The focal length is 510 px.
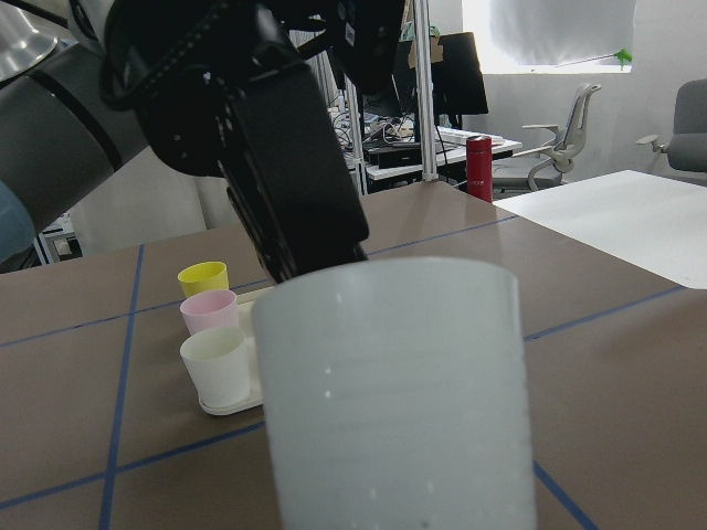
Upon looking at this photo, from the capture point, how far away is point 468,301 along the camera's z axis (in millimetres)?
138

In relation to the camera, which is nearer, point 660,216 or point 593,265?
point 593,265

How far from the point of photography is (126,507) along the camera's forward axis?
0.50 meters

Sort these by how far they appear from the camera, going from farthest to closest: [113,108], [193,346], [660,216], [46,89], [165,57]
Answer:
[660,216]
[193,346]
[46,89]
[113,108]
[165,57]

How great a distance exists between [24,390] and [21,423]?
84 mm

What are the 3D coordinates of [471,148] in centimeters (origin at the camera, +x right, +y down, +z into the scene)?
(29.8, -29.5, 131.1)

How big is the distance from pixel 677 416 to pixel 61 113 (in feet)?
1.96

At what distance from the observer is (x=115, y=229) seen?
1769mm

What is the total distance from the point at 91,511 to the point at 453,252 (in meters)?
0.70

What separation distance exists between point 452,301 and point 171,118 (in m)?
0.16

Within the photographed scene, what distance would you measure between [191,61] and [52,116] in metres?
0.14

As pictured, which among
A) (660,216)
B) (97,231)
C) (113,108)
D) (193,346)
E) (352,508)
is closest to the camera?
(352,508)

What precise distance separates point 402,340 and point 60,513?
533 mm

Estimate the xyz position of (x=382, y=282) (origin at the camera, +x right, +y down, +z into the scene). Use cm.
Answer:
(0.7, 0.5, 13.3)

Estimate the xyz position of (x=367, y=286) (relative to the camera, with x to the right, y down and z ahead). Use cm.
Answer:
(0.3, 0.6, 13.3)

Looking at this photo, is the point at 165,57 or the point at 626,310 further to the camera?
the point at 626,310

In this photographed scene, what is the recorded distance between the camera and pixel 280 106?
0.19 m

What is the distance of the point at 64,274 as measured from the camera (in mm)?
1132

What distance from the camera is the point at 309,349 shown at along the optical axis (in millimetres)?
138

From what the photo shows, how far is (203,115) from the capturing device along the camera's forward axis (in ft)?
0.74

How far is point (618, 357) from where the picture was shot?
61.7 cm

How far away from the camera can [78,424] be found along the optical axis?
2.075 ft

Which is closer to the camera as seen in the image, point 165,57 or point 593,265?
point 165,57
